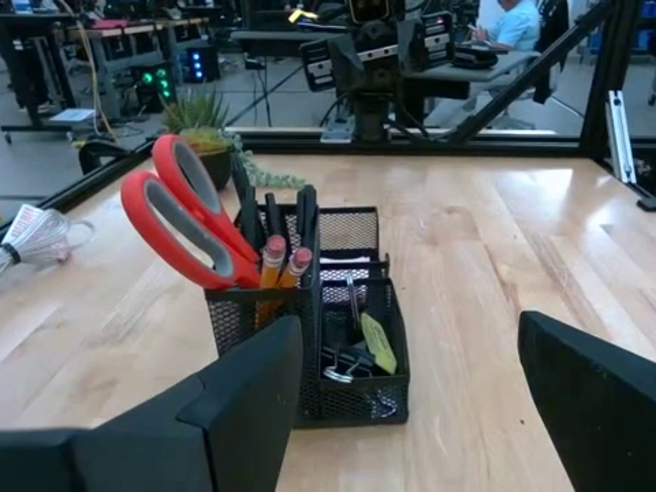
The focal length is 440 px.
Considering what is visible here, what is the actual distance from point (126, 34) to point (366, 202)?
4553 mm

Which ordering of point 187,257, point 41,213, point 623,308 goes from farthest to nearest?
1. point 41,213
2. point 623,308
3. point 187,257

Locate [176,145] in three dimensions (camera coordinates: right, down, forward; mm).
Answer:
(-72, -48, 218)

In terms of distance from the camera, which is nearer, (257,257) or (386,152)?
(257,257)

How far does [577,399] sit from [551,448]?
0.19 m

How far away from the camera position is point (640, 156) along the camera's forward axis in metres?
0.66

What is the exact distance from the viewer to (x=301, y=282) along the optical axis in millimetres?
228

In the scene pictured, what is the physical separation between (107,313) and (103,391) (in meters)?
0.09

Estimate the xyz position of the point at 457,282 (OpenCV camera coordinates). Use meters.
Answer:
(0.114, 0.032, 0.382)

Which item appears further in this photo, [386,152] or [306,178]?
[386,152]

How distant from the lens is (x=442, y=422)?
0.25 metres

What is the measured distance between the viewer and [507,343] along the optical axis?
309mm

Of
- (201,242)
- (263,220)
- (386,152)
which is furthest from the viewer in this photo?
(386,152)

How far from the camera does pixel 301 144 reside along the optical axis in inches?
28.26

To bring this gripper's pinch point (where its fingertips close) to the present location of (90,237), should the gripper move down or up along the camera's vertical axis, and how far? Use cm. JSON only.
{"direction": "up", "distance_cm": 2.9}

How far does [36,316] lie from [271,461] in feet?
1.18

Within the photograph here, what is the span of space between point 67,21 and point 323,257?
4.29m

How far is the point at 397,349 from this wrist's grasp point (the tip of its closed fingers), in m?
0.19

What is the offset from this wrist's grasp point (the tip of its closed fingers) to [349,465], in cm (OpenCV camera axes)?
(-0.8, 9.7, 12.6)

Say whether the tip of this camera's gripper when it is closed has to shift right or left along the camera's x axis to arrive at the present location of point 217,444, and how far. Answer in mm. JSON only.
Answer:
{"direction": "left", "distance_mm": 35}

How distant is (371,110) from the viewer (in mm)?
701

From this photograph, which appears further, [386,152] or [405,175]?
[386,152]

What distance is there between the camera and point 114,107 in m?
4.16

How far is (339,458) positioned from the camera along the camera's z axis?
238 mm

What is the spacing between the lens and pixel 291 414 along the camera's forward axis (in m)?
0.10

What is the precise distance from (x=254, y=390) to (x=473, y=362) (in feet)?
0.83

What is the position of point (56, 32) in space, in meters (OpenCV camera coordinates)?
(-2.161, -1.714, 3.729)
